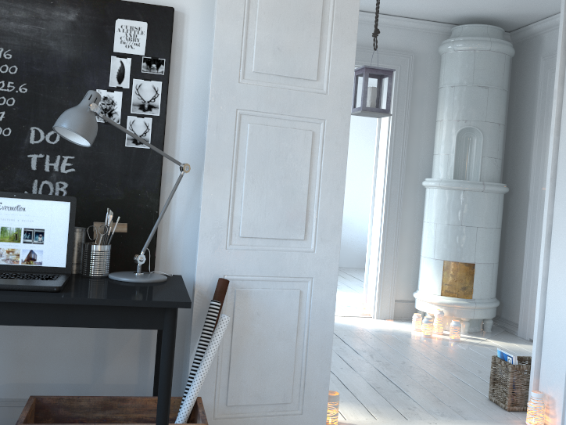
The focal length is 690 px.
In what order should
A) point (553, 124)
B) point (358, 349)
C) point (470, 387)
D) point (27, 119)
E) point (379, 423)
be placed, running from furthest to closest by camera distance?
point (358, 349) → point (470, 387) → point (553, 124) → point (379, 423) → point (27, 119)

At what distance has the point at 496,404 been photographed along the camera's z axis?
13.2 ft

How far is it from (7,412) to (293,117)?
5.75 ft

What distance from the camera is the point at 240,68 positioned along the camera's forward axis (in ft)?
9.76

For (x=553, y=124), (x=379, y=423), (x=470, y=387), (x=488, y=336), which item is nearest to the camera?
(x=379, y=423)

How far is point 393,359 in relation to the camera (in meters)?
4.95

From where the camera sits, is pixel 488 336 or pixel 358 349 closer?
pixel 358 349

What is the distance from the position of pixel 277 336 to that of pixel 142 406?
2.13ft

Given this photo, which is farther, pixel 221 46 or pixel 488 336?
pixel 488 336

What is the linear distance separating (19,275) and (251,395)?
1137 millimetres

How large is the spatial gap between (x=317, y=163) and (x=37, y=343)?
4.73 feet

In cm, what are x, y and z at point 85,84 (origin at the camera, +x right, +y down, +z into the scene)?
(-83, -54, 295)

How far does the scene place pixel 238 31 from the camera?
2959mm

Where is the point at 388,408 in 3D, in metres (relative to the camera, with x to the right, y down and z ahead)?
(0.58, 1.08, 3.83)

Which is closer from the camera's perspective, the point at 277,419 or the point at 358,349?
the point at 277,419

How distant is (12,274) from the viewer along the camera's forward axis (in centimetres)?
256

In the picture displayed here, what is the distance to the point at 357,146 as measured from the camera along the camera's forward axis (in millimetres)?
10532

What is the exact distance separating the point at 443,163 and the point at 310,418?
3.53 m

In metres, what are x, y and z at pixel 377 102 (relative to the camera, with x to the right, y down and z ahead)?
(0.65, -0.75, 4.68)

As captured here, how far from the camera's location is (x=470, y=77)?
6022 mm

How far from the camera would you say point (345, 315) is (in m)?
6.52

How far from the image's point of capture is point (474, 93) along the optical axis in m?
6.01

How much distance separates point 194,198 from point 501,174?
440cm
